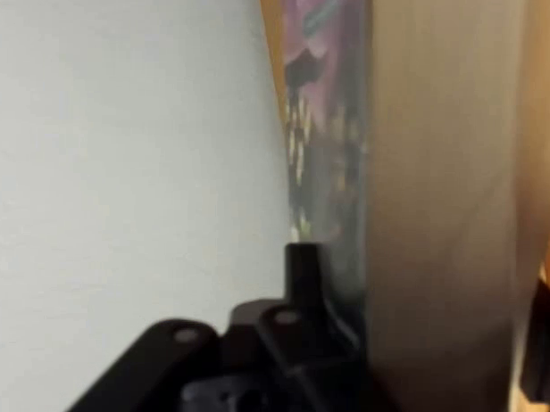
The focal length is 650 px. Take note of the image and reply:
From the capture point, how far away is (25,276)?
0.478 m

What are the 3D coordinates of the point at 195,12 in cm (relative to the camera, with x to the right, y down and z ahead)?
(-6.3, -15.2, 51.8)

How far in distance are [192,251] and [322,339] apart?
0.410 m

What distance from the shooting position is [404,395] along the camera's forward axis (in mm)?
117

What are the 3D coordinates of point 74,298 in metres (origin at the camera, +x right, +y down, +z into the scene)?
(-0.151, 0.070, 0.491)

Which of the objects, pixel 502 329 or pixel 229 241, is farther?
pixel 229 241

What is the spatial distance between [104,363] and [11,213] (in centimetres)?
13.3

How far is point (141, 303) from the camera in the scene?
1.667ft

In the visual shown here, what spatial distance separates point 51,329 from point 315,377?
1.409 feet

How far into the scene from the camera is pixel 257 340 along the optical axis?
0.124 metres

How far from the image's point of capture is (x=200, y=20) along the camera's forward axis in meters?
0.520

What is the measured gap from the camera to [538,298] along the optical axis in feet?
0.440

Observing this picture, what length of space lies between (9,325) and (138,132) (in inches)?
6.75

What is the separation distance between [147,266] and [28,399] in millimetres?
130

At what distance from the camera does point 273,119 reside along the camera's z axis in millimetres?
541

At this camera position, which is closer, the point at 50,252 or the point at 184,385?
the point at 184,385

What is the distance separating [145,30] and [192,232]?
0.160 m

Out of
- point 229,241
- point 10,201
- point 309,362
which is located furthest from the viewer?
point 229,241

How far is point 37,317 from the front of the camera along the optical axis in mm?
482

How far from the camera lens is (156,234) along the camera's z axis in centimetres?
51.1

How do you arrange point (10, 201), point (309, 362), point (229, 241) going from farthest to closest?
1. point (229, 241)
2. point (10, 201)
3. point (309, 362)

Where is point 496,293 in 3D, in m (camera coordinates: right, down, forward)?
(0.038, 0.015, 0.111)

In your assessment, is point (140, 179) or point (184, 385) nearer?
point (184, 385)
